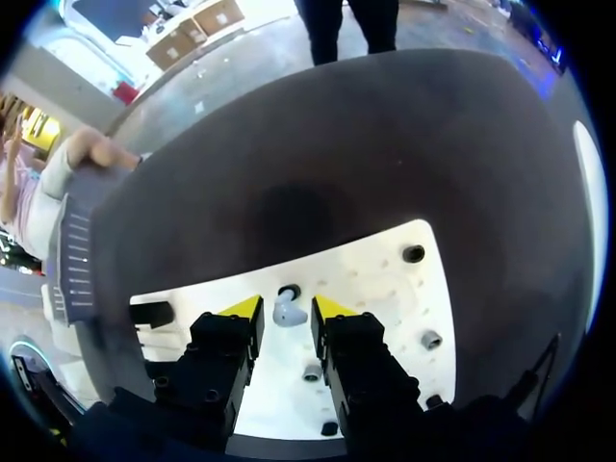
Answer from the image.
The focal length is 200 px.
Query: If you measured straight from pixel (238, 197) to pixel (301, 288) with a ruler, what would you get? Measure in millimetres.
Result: 87mm.
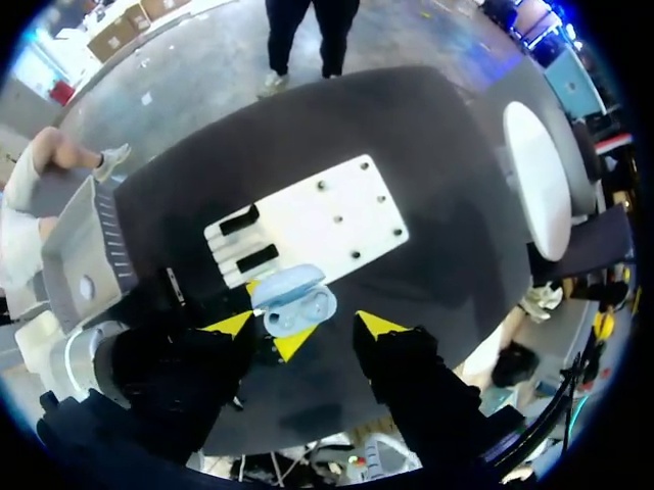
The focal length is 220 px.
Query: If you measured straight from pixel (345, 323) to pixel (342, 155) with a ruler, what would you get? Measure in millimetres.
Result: 275mm.
